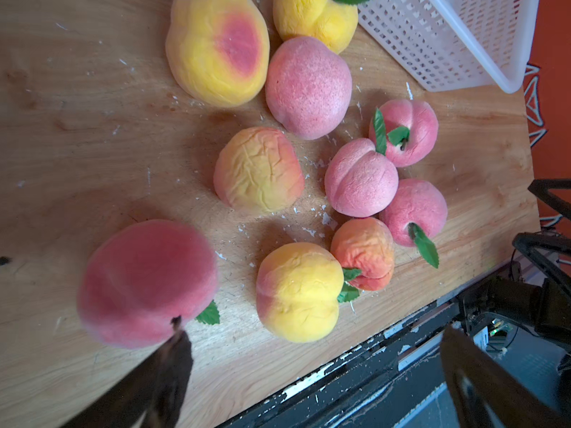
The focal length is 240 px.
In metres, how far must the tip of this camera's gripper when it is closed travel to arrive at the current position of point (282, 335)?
0.105

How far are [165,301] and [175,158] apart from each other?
11.8cm

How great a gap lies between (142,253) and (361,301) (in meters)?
0.240

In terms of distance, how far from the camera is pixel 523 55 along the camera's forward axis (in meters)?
0.264

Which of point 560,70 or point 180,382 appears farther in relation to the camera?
point 560,70

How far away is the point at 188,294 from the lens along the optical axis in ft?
0.507

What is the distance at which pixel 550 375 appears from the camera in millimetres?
483

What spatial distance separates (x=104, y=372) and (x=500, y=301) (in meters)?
0.534

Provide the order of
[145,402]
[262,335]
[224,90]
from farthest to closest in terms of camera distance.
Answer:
1. [262,335]
2. [224,90]
3. [145,402]

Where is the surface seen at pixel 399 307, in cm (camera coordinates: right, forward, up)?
(15.5, 31.4, -11.8)

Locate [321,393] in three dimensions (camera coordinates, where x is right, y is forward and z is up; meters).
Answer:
(0.041, 0.270, -0.188)

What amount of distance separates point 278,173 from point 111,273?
11.5 centimetres

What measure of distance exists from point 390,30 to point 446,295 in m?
0.362

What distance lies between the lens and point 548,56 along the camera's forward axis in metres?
0.477

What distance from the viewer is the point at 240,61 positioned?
0.557 ft

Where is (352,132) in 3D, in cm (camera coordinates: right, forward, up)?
(8.5, 29.0, 9.6)

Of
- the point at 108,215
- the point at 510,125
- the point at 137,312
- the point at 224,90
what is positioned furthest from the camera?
the point at 510,125

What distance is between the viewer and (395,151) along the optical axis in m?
0.253

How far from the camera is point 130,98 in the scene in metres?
0.204

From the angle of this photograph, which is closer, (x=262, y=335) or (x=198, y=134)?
(x=198, y=134)

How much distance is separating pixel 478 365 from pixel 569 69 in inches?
29.78

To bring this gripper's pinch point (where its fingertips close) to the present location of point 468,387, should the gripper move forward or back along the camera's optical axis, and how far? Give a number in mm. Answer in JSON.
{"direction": "back", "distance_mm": 24}

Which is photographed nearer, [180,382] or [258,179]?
[180,382]

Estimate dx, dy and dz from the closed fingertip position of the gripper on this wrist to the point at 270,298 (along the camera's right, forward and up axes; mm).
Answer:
(-20, 96, -14)

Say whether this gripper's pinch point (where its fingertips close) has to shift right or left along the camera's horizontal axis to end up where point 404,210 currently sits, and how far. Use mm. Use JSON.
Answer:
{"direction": "right", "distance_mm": 119}

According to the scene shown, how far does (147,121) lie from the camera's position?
0.209 meters

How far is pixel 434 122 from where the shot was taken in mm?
236
